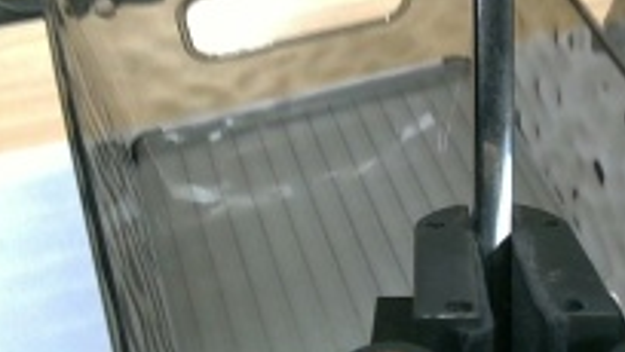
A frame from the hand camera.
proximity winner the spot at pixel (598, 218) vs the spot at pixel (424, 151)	the spot at pixel (598, 218)
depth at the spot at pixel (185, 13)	0.237 meters
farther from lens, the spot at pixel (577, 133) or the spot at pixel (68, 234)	the spot at pixel (68, 234)
